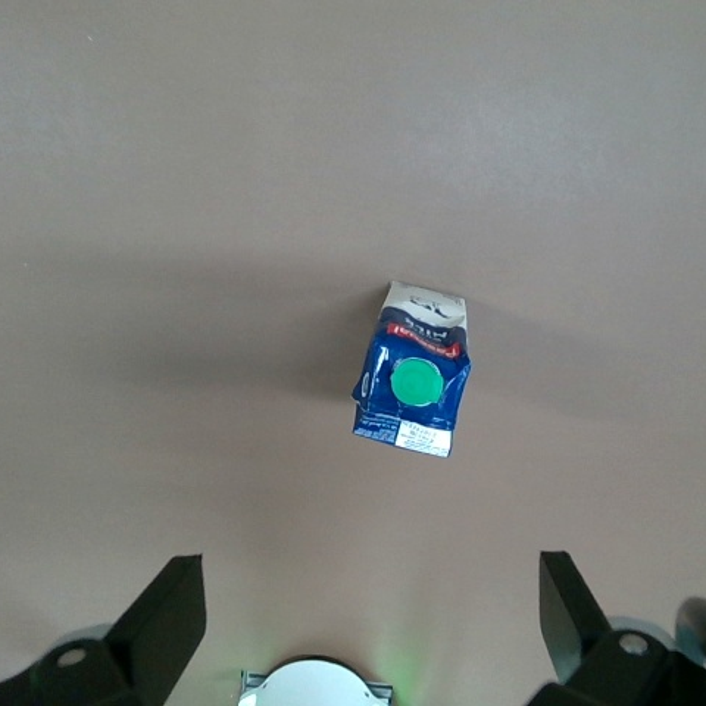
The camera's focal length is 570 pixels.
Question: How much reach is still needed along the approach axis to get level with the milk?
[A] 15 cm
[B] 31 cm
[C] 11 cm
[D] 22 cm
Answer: D

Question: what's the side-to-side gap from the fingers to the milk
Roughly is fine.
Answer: 2 cm to the right

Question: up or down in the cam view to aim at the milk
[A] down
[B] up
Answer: B

